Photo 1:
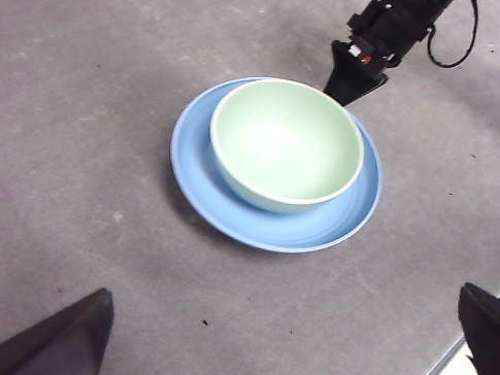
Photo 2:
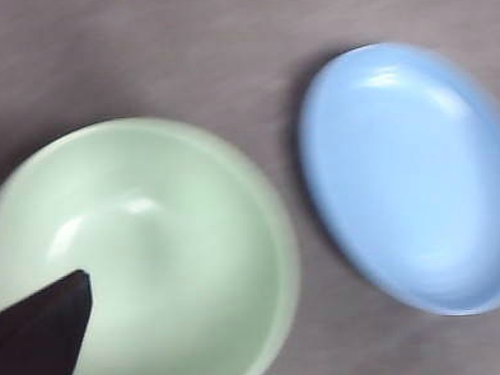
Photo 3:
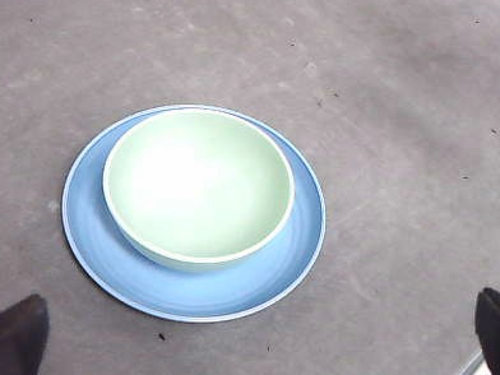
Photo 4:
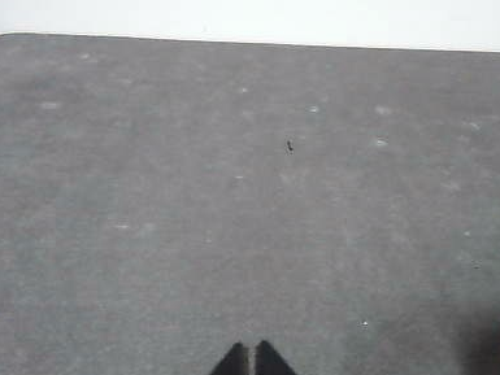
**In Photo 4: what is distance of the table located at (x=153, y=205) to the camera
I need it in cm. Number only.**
39.3

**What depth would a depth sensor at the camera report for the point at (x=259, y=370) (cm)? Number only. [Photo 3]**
40.4

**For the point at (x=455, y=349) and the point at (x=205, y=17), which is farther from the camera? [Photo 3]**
point at (x=205, y=17)

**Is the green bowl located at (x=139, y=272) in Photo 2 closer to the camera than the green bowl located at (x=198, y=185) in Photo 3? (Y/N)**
Y

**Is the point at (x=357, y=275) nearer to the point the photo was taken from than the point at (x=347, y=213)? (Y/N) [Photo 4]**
Y

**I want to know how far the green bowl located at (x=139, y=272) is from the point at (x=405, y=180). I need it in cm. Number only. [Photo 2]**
20.0

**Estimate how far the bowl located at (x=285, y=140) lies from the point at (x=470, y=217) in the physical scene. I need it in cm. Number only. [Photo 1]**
22.5

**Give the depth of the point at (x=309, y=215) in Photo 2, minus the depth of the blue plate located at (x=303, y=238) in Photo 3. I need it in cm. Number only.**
-8.4

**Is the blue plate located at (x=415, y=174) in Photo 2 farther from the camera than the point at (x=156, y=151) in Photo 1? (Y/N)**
N

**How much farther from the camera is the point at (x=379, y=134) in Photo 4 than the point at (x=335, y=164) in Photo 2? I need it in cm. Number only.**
12.2

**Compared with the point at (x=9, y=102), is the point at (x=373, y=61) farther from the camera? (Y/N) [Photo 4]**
Y

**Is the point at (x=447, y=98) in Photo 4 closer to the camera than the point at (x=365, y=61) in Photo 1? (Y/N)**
N

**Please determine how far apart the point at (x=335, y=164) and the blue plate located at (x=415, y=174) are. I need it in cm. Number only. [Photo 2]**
7.1

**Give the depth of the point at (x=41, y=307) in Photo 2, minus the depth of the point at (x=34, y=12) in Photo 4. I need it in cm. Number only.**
-57.9

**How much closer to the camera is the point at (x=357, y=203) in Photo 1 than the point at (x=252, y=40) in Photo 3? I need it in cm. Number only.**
14.9

